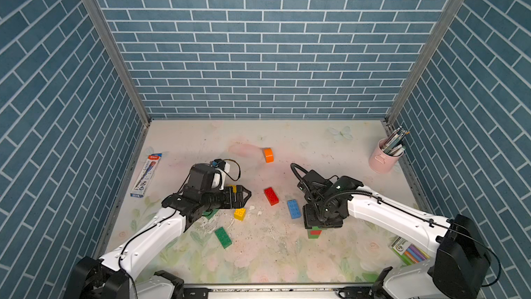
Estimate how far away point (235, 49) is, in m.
0.99
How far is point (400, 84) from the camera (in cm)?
113.2
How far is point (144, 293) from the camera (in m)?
0.54
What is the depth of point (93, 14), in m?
0.86
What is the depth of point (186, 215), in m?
0.58
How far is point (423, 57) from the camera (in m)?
1.00
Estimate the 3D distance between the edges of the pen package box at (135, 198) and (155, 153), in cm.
20.1
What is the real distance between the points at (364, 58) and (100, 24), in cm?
98.1
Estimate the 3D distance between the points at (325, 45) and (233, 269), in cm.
85.6
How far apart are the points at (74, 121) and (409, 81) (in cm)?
126.1
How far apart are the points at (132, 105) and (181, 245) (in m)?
0.67
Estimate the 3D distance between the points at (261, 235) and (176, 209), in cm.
39.3
